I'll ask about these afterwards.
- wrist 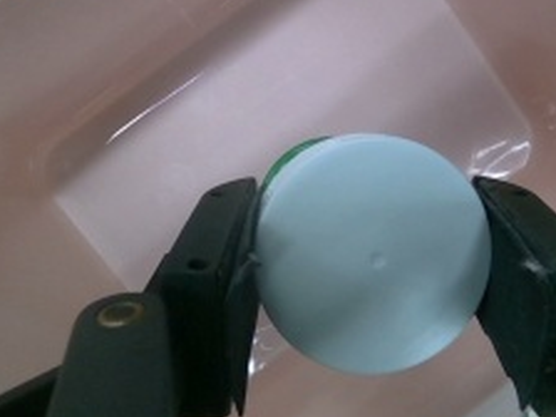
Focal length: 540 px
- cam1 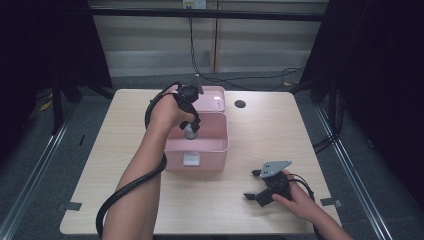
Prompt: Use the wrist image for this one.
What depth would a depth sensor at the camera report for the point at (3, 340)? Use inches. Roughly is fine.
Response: The point at (3, 340) has a depth from the camera of 7 inches.

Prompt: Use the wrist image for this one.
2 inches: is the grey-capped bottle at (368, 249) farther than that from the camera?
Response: yes

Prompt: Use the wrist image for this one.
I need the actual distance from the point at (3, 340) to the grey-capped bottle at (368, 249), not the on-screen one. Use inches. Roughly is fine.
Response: A straight line from the point at (3, 340) to the grey-capped bottle at (368, 249) would be 5 inches long.

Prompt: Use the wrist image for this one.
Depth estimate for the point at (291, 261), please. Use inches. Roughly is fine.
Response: The depth at the point at (291, 261) is 4 inches.

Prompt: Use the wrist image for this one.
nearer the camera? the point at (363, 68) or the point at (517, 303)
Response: Comparing the point at (363, 68) and the point at (517, 303), the smaller distance from the camera belongs to the point at (517, 303).

